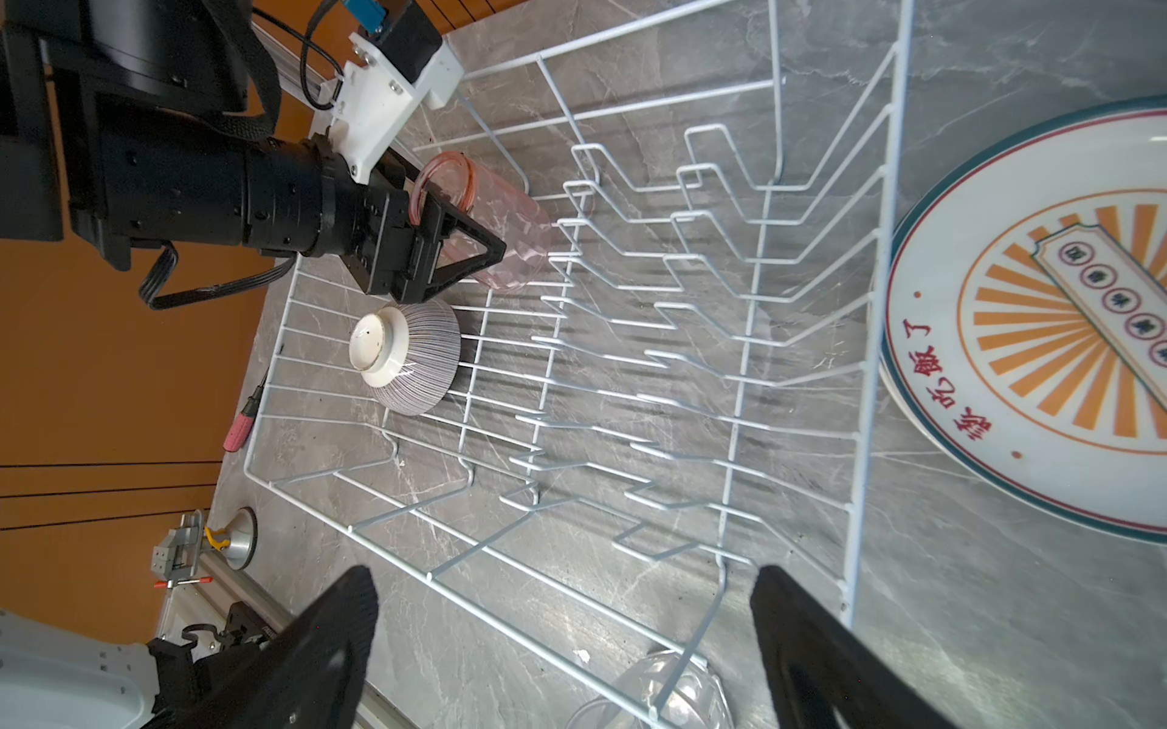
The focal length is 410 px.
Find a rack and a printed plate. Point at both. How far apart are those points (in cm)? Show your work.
Rack: pixel (875, 329), depth ≈ 15.7 cm
Printed plate: pixel (1042, 329), depth ≈ 19.4 cm
Gap in the image plane ≈ 10.7 cm
Depth gap = 19.4 − 15.7 = 3.7 cm
Straight-line distance = √(gap in the image plane² + depth gap²) = √(10.7² + 3.7²) = 11.3 cm
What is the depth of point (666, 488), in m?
0.296
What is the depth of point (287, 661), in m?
0.065
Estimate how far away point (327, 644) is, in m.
0.073
